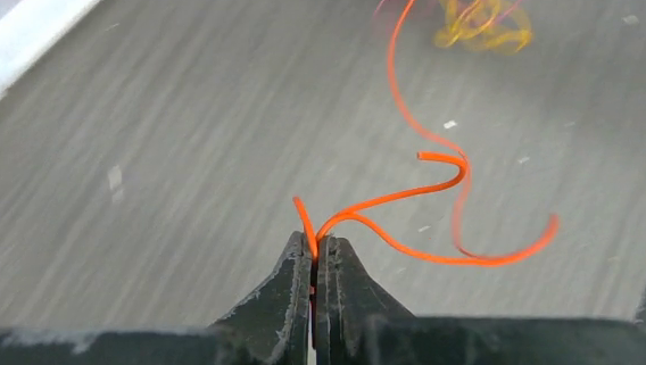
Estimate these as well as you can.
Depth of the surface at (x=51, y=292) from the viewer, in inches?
12.5
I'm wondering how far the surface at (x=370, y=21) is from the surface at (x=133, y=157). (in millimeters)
200
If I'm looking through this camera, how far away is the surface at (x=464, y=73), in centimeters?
37.6
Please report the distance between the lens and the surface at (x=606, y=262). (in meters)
0.363
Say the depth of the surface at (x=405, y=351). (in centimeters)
3.3
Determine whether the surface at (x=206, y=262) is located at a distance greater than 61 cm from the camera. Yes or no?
No.
